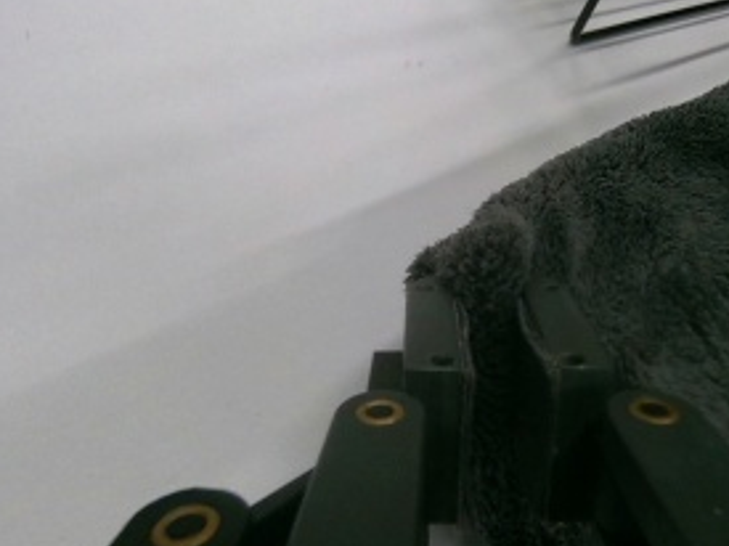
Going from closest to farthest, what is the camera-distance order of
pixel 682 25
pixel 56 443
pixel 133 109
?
1. pixel 56 443
2. pixel 133 109
3. pixel 682 25

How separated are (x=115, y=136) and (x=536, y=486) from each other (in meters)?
0.152

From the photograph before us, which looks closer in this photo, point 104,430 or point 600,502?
point 600,502

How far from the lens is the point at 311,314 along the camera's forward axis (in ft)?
0.509

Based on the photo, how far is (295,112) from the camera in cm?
19.2

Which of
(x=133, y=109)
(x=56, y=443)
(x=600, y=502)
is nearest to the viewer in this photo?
(x=600, y=502)

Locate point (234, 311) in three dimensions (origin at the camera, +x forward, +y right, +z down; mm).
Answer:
(152, -33, 10)

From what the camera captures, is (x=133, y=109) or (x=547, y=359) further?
(x=133, y=109)

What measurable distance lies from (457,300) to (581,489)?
3.5 cm

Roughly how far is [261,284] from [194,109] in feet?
0.214

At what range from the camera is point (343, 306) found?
15.8 cm

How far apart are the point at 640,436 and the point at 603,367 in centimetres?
1.1

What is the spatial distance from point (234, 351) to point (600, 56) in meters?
0.202

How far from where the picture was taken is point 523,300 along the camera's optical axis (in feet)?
0.307

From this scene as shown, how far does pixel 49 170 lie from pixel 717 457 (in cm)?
16.9

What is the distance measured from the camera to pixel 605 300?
5.26 inches

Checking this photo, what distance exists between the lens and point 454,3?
24.3cm

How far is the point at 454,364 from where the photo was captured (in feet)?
0.253

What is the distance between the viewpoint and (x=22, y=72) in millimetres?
181

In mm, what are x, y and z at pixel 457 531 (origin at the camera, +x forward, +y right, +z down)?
(120, 20, 55)

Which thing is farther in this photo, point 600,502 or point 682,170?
point 682,170

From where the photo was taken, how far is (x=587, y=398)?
7.1 cm

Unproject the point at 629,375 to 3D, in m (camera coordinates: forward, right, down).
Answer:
(0.139, 0.067, 0.026)
